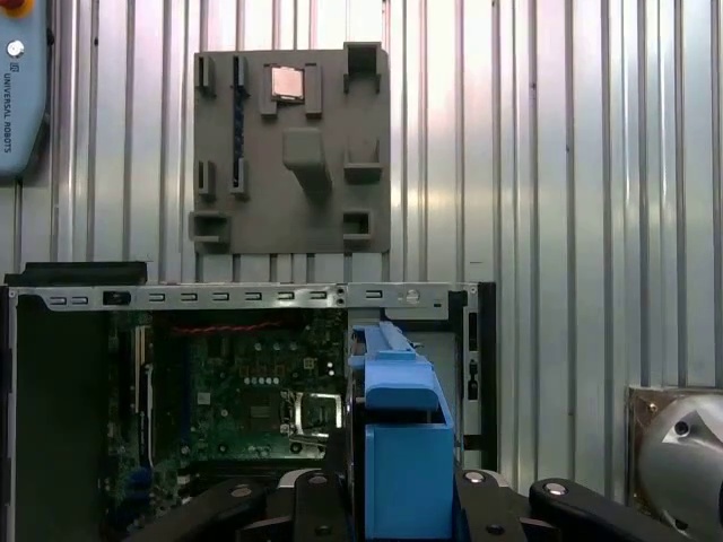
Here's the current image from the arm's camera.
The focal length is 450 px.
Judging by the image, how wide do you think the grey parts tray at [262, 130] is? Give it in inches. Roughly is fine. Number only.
8
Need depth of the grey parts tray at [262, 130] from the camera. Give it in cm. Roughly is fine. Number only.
47
